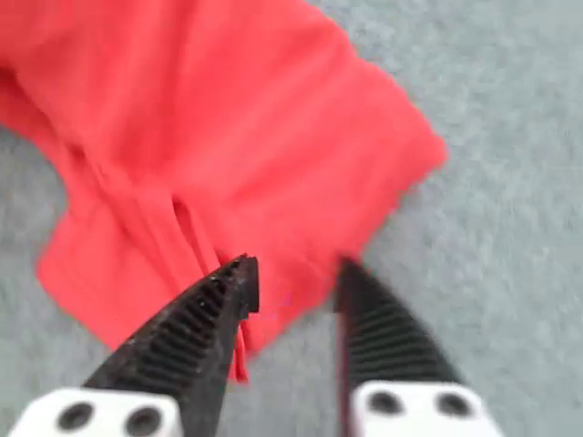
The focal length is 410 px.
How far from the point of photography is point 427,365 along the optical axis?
3.35 inches

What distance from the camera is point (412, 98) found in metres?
0.272

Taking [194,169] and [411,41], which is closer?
[194,169]

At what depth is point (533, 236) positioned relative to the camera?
0.322 metres

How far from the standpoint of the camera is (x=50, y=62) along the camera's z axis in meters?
0.187

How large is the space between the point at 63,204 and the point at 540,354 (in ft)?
1.165

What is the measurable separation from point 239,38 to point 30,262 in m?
0.152

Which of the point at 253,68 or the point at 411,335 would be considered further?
the point at 253,68

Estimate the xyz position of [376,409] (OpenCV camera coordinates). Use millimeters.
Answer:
(16, 35, 75)

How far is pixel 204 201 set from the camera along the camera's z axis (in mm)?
215

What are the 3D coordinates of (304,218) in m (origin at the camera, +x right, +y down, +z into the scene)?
(0.011, 0.004, 0.240)

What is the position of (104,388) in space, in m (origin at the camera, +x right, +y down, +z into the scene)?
(-0.035, 0.034, 0.080)

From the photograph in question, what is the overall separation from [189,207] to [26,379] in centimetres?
10.8

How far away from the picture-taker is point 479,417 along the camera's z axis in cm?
7.2

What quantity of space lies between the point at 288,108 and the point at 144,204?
95mm

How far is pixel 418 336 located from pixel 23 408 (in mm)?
189

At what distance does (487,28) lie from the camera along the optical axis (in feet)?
0.961

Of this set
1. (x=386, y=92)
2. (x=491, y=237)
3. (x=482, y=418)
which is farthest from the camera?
(x=491, y=237)

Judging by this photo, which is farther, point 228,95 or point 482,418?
point 228,95

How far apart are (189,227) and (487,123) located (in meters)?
0.224

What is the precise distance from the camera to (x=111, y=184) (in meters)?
0.200

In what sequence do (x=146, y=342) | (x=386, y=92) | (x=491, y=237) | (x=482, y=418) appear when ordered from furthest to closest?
(x=491, y=237), (x=386, y=92), (x=146, y=342), (x=482, y=418)

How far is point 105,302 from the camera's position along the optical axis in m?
0.202
